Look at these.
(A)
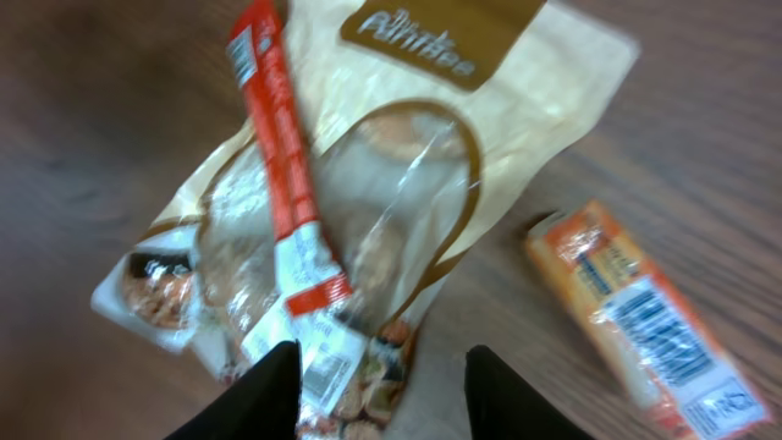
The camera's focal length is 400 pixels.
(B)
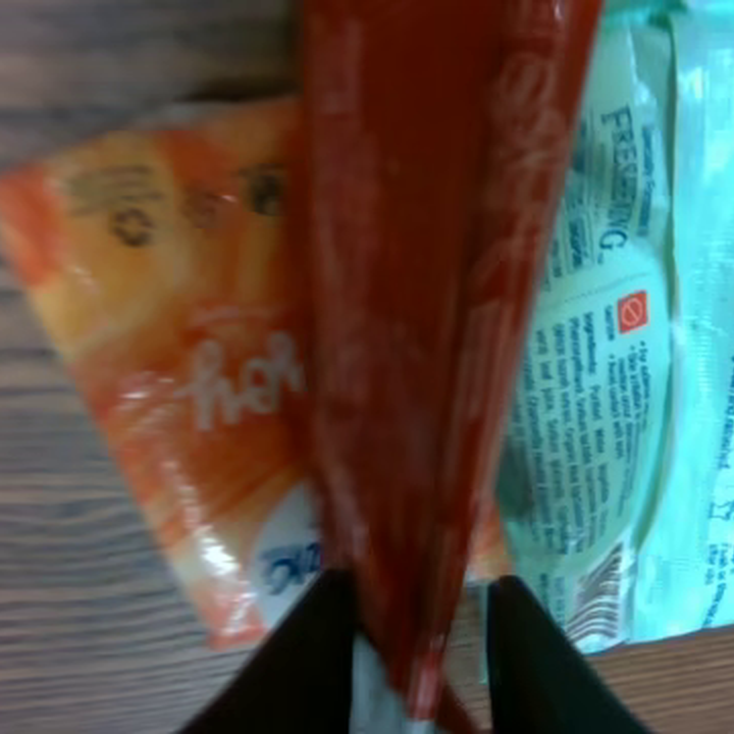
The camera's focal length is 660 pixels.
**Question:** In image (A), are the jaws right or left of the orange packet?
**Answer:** left

